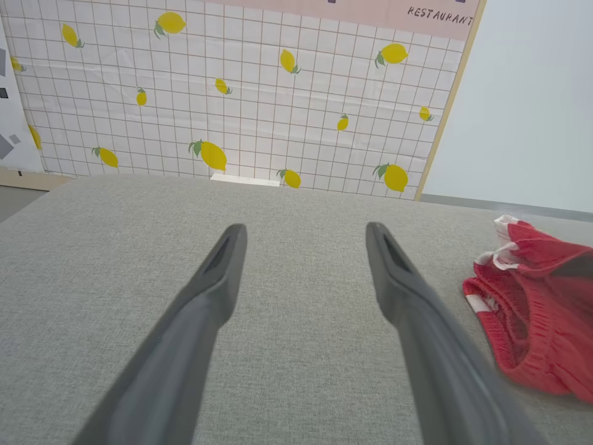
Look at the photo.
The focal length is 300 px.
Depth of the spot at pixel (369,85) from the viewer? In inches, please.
32.2 in

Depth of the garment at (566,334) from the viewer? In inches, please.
8.3 in

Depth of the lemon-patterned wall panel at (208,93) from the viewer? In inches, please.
32.6 in

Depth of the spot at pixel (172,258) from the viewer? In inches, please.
11.3 in

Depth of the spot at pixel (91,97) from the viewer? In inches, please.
33.0 in

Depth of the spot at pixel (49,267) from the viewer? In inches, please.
10.4 in

